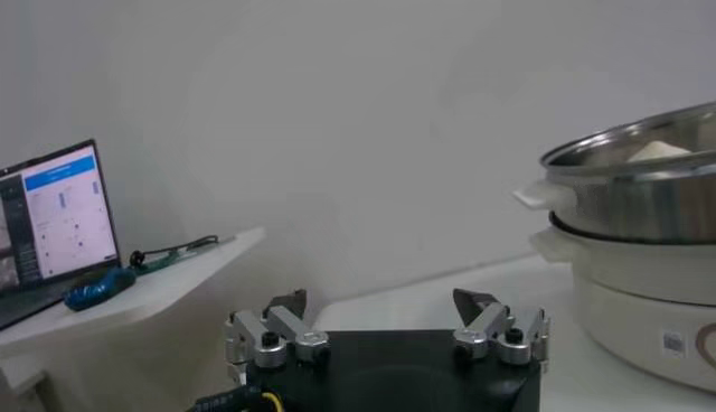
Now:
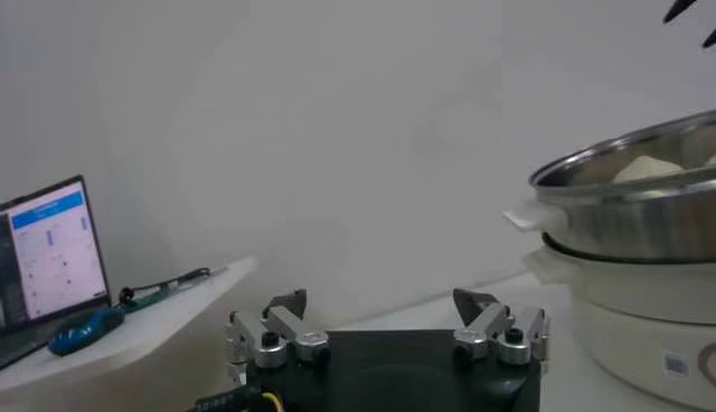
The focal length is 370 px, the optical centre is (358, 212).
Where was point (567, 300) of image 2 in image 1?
[569, 282]
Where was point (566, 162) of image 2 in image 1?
[579, 145]
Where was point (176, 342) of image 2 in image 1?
[182, 308]
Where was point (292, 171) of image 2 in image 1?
[302, 145]
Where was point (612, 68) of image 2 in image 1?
[631, 52]
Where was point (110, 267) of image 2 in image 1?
[119, 232]
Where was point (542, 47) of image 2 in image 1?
[561, 27]
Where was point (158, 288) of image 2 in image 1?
[167, 253]
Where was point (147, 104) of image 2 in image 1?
[158, 71]
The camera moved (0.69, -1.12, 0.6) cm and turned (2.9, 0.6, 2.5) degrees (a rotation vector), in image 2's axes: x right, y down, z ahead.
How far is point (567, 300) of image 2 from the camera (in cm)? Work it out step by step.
In image 1: (569, 282)
Lens distortion: small
Corrected for the turn = (569, 282) rotated by (-2.9, -0.6, -2.5) degrees = (569, 292)
Shift in y = 292 - 300 = -8 px, too small to triangulate
Depth by eye ~ 56.8 cm
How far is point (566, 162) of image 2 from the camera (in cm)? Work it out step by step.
In image 1: (579, 145)
Lens distortion: small
Corrected for the turn = (579, 145) rotated by (-2.9, -0.6, -2.5) degrees = (569, 155)
Shift in y = 155 - 162 = -7 px, too small to triangulate
Depth by eye ~ 48.4 cm
